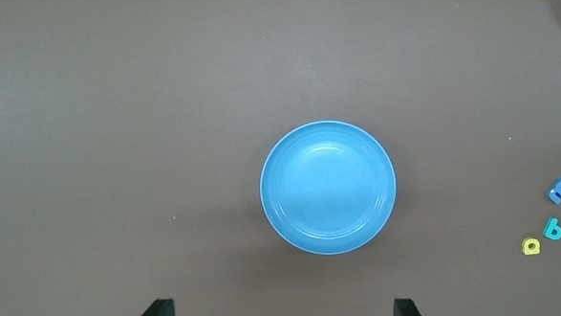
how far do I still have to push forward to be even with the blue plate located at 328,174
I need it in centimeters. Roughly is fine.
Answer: 40 cm
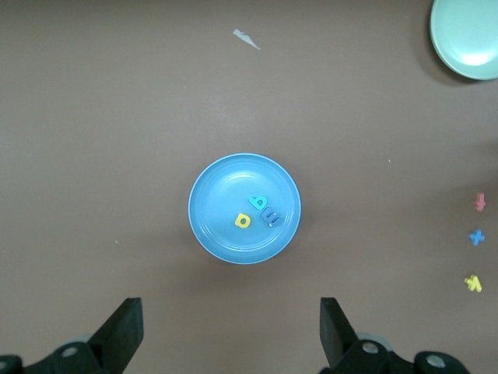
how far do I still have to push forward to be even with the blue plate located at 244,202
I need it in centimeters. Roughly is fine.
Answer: 39 cm
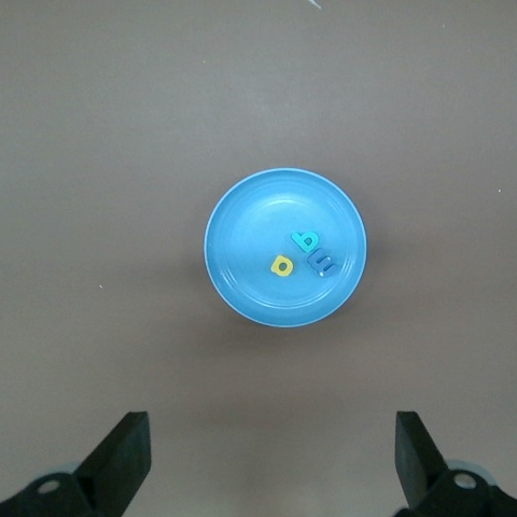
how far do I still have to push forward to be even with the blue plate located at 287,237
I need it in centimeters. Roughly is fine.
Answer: 37 cm
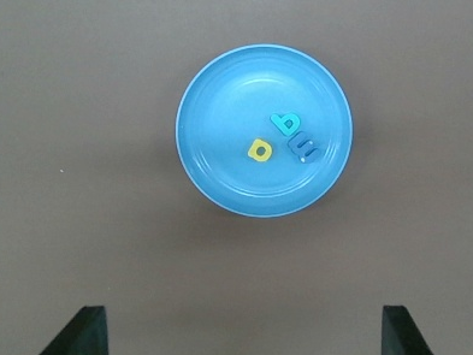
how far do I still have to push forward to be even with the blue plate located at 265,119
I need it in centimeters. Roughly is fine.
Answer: 38 cm
